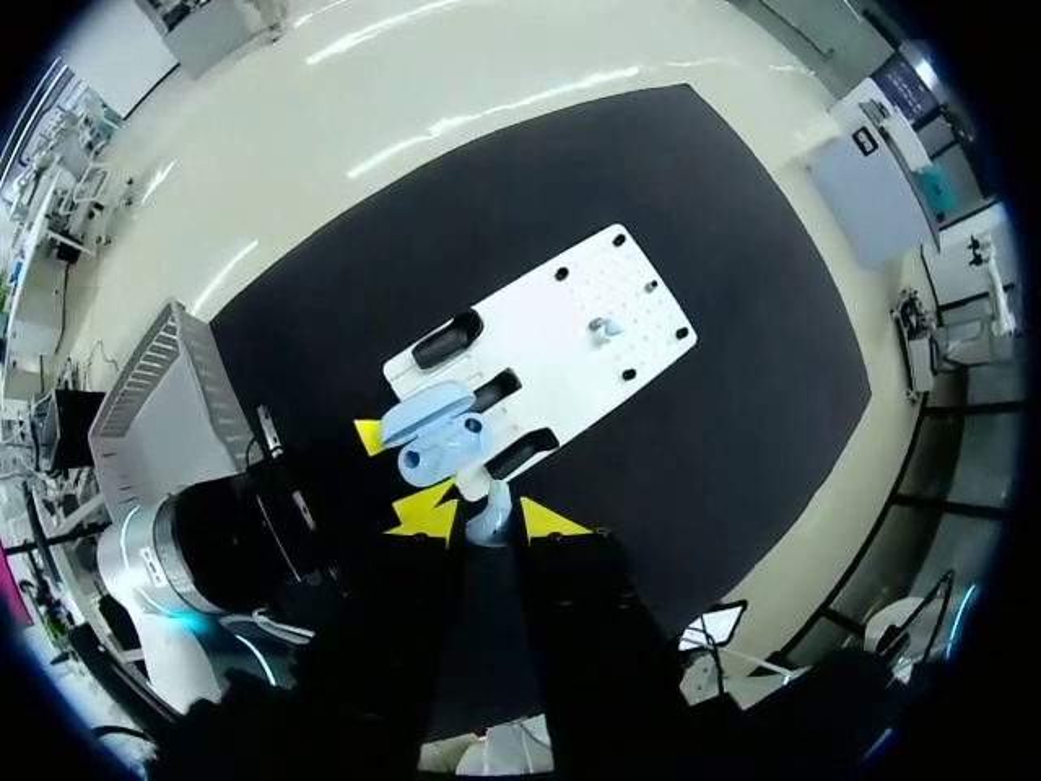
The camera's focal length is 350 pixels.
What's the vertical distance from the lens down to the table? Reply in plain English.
The camera is 32.2 centimeters above the table.
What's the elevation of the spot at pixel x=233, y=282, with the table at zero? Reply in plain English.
Measured up from the table, the spot at pixel x=233, y=282 is at 0.0 centimeters.
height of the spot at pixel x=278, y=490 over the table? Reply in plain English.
Relative to the table, the height of the spot at pixel x=278, y=490 is 15.7 centimeters.
